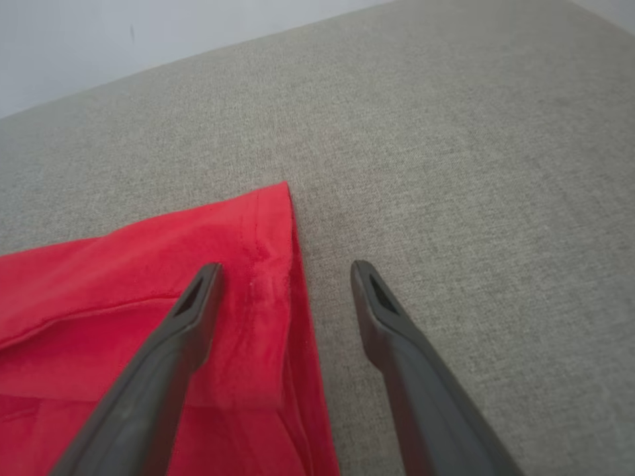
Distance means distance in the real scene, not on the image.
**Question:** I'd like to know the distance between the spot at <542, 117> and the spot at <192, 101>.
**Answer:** Estimated: 20.7 cm.

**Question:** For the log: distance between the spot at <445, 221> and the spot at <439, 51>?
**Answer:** Roughly 15.1 cm.

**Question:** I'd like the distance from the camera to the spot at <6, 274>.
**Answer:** Maybe 13.8 cm.

